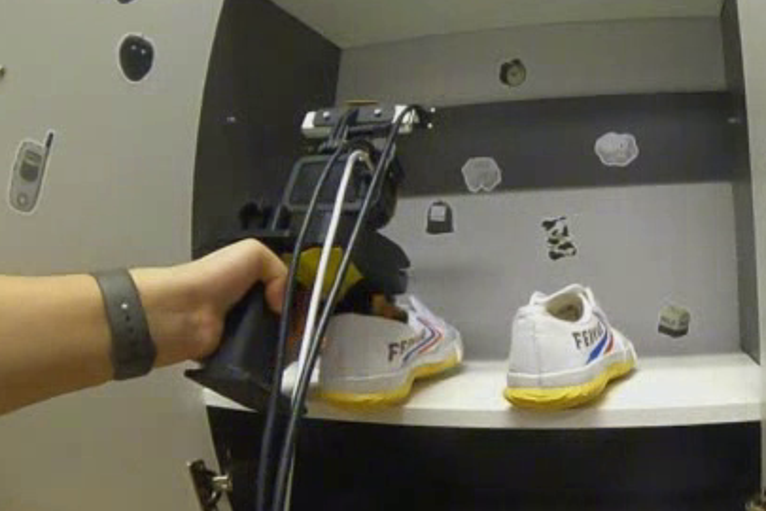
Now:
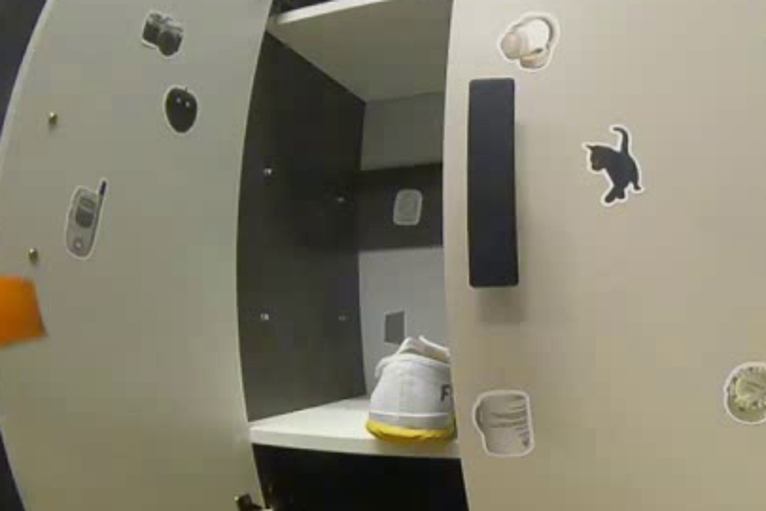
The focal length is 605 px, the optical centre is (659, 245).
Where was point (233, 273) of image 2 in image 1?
[189, 227]
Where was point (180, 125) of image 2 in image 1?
[134, 74]
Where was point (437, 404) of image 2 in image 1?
[387, 364]
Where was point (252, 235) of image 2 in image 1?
[211, 187]
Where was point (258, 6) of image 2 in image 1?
out of view
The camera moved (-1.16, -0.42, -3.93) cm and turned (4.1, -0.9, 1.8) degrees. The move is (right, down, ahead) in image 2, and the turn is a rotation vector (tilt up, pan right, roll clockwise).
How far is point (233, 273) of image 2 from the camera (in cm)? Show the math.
Match in image 1: (189, 227)
Lens distortion: too large to triangulate
Depth by eye ~ 45.0 cm
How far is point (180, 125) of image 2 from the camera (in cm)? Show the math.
Match in image 1: (134, 74)
Lens distortion: too large to triangulate
Depth by eye ~ 37.3 cm
